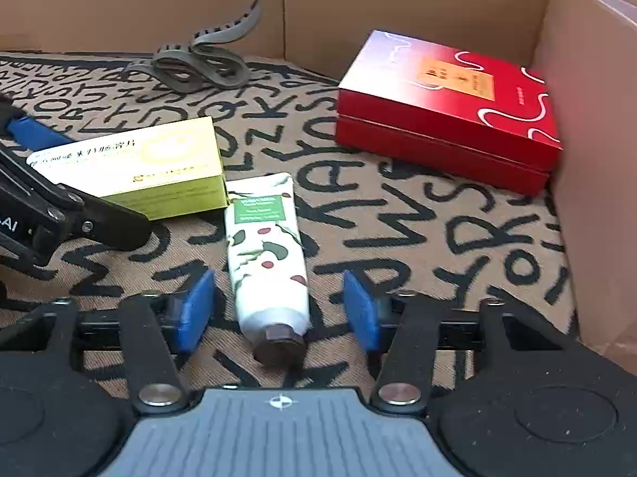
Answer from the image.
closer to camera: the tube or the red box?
The nearer one is the tube.
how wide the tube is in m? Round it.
I'd estimate 0.03 meters.
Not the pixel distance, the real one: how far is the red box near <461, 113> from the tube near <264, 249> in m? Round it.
Looks like 0.14 meters.
